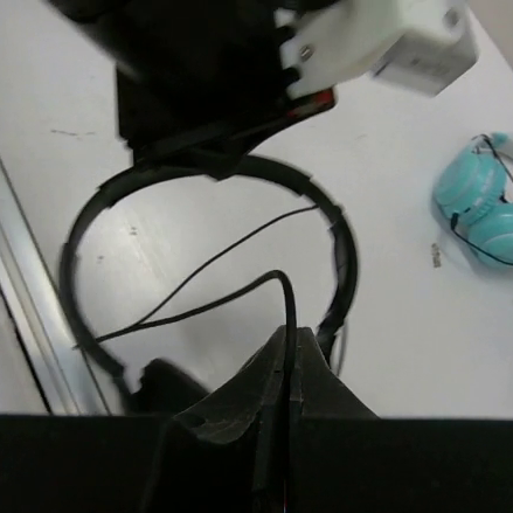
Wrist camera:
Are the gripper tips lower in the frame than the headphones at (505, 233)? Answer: Yes.
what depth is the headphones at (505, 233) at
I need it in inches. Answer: That's 19.8 in.
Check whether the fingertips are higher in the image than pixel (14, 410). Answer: Yes.
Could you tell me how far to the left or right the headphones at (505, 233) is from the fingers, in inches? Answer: Something like 8.5 in right.
